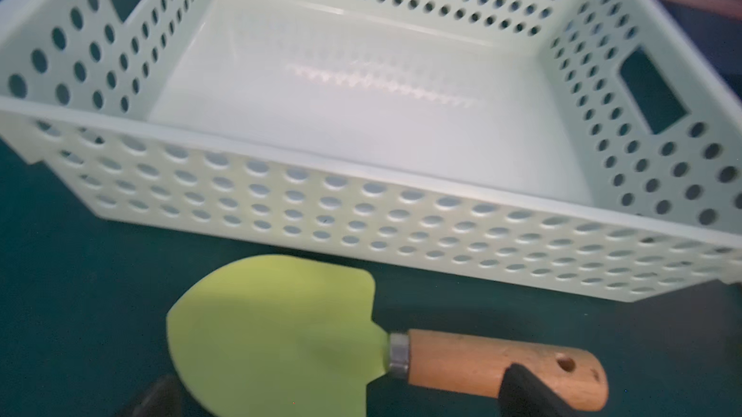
Input: Is the trowel at (279, 346) left or right of the gripper, and by how much (cm)?
Output: Left 2.5 cm.
Input: What forward advance puts the fingertips level with the trowel at (279, 346) (cm)?
Output: 3.6 cm.
